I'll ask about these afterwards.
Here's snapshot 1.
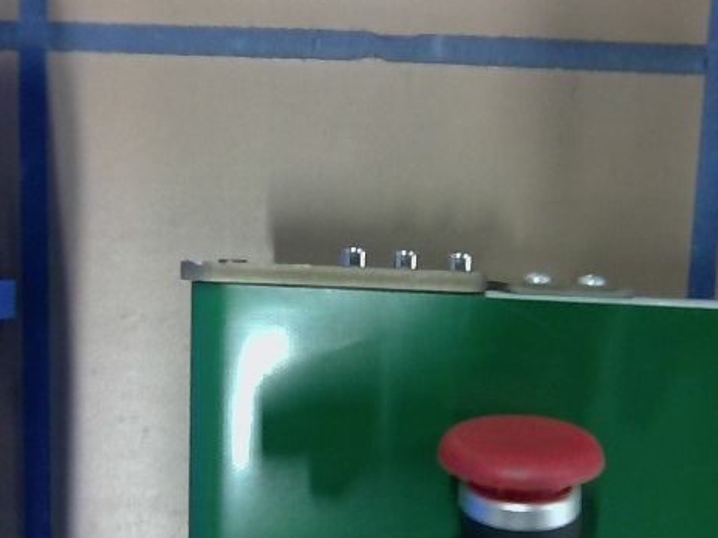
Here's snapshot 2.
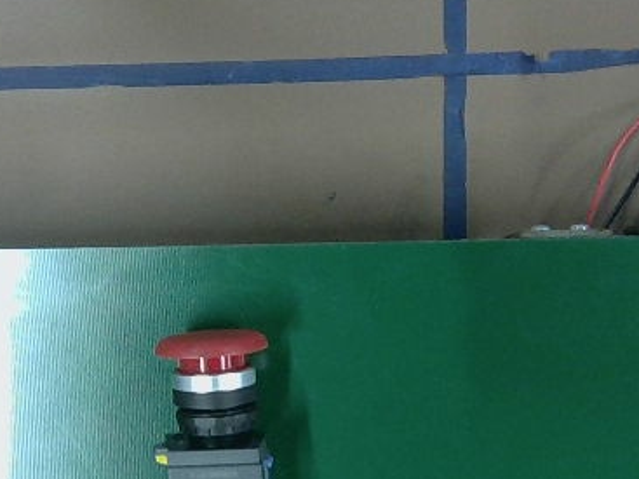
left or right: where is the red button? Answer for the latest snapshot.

left

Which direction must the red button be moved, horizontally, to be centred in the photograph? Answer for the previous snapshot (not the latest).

left

